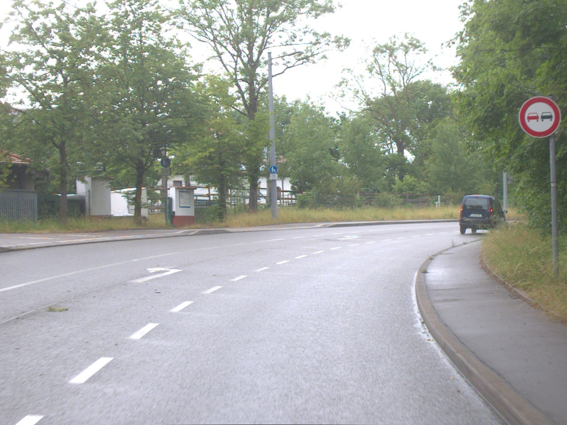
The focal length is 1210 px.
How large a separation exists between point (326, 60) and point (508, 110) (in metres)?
48.0

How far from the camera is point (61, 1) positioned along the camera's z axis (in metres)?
41.4

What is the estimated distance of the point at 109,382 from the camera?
9812 mm

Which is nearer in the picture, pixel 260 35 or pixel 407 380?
pixel 407 380

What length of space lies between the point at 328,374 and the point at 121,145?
107ft

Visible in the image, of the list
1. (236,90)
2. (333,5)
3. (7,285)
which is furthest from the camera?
(333,5)

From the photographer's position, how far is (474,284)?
66.7ft

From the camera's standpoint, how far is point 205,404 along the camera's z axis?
8902 millimetres

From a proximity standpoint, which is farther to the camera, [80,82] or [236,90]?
[236,90]

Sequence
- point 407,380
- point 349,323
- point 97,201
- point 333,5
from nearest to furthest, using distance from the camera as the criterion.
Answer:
point 407,380 < point 349,323 < point 97,201 < point 333,5

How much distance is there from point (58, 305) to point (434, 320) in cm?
481

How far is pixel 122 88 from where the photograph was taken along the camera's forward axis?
4202 centimetres

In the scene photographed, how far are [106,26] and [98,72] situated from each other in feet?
5.22

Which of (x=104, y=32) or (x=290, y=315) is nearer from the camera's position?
(x=290, y=315)

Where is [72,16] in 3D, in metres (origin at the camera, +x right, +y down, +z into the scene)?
(-7.28, -6.73, 41.69)

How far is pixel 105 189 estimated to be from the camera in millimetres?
50144

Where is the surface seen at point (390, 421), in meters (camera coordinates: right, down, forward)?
(0.74, 1.44, 8.44)

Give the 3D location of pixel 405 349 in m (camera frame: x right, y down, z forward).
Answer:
(1.25, 1.40, 12.49)

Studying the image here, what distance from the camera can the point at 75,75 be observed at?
41118 millimetres

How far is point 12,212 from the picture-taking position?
43088 mm

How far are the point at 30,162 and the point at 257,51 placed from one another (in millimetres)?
20120

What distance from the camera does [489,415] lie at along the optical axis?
8.65 metres

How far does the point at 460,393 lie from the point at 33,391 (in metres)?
3.36
